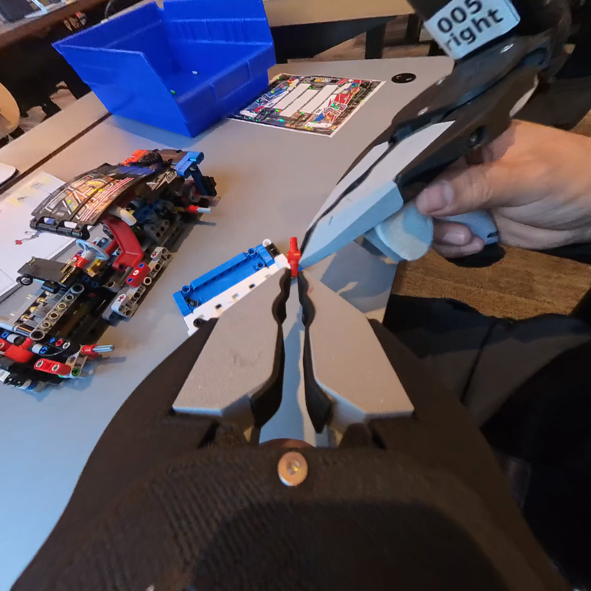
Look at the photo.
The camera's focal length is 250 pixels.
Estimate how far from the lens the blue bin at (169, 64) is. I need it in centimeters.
about 52cm
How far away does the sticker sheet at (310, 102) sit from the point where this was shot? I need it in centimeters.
about 38cm
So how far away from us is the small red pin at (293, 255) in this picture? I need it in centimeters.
about 15cm
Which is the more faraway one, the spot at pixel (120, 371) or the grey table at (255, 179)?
the grey table at (255, 179)
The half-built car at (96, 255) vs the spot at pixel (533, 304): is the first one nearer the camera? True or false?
true
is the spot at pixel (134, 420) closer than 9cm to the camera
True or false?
true
